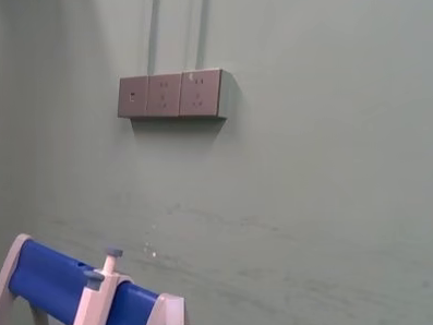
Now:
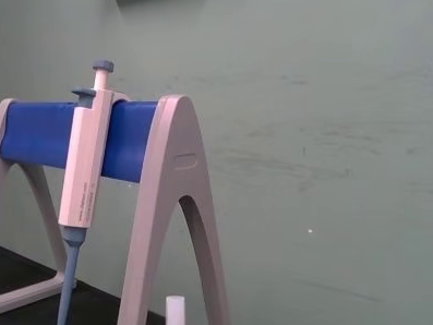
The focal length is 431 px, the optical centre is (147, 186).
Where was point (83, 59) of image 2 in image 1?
[94, 168]
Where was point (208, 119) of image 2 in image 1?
[203, 250]
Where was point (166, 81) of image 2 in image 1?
[168, 207]
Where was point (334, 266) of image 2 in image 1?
out of view
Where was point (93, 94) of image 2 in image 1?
[101, 279]
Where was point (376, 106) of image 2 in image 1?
[354, 274]
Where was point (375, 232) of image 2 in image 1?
out of view
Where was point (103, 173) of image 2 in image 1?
out of view
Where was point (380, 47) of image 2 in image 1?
[360, 223]
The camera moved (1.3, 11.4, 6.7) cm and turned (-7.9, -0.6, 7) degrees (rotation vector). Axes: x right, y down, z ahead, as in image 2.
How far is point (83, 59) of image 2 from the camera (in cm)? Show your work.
Match in image 1: (94, 168)
Lens distortion: small
Corrected for the turn = (94, 168) rotated by (7.9, 0.6, -7) degrees = (92, 114)
Disparity in y = 114 - 59 = 55 px
Pixels from centre = 114 - 186 = -72 px
Depth = (focal length * move down - pixels from centre * move ahead) / disparity = (431 * 11.4 - (-72) * 6.7) / 55 = (4913.4 - (-482.4)) / 55 = 5395.8 / 55 = 98.1 cm
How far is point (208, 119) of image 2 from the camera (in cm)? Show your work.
Match in image 1: (203, 250)
Lens distortion: small
Corrected for the turn = (203, 250) rotated by (7.9, 0.6, -7) degrees = (211, 183)
Disparity in y = 183 - 119 = 64 px
Pixels from centre = 183 - 186 = -3 px
Depth = (focal length * move down - pixels from centre * move ahead) / disparity = (431 * 11.4 - (-3) * 6.7) / 64 = (4913.4 - (-20.1)) / 64 = 4933.5 / 64 = 77.1 cm
